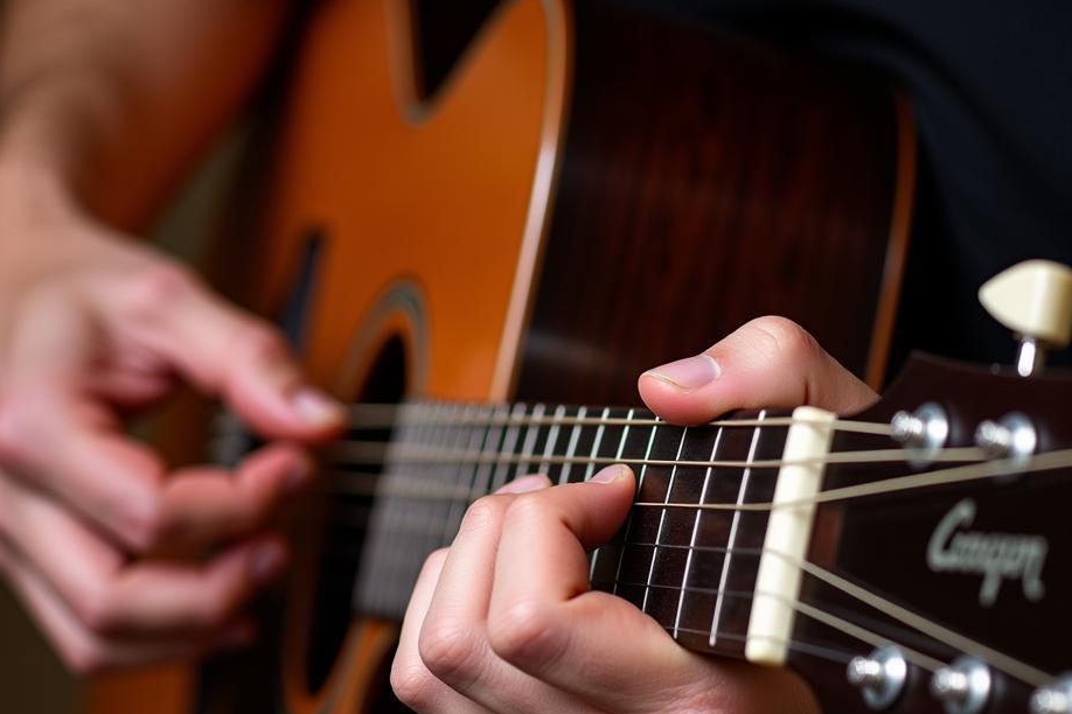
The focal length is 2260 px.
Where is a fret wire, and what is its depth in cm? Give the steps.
Pixel: (732, 539)
Edges: (711, 644), (761, 411)
Size in the image = √((761 - 711)² + (644 - 411)²) = 238 px
Real size ≈ 4.4 cm
Depth = focal length × real size / size in the image = 2260 × 4.4 / 238 = 41.8 cm
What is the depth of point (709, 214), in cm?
58.5
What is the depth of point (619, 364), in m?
0.584
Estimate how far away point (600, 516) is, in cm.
44.0
